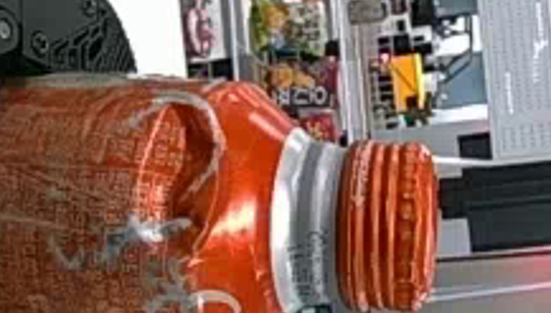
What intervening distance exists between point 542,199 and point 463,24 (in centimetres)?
760.5

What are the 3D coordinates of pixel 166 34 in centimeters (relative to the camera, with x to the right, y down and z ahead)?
(-13.8, -15.6, 75.1)

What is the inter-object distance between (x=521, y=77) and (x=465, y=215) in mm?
398

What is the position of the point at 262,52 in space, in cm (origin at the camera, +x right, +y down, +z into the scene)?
(-3.0, -28.5, 156.9)

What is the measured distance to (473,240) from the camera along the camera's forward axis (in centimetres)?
150.2

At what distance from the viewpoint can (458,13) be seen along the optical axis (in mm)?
8394

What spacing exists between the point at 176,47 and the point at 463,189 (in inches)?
36.71

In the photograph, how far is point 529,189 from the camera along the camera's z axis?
4.496 feet

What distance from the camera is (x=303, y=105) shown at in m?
1.58

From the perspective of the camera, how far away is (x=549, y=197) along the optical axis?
4.458ft

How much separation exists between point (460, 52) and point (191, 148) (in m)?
8.77

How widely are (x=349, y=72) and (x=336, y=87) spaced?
0.605 feet

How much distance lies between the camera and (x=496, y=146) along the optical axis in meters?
1.44

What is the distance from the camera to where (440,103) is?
27.069 ft

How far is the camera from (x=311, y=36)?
1.59m

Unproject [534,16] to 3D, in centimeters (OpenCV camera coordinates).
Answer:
(69.3, -37.6, 143.7)

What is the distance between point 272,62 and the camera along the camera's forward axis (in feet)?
5.16
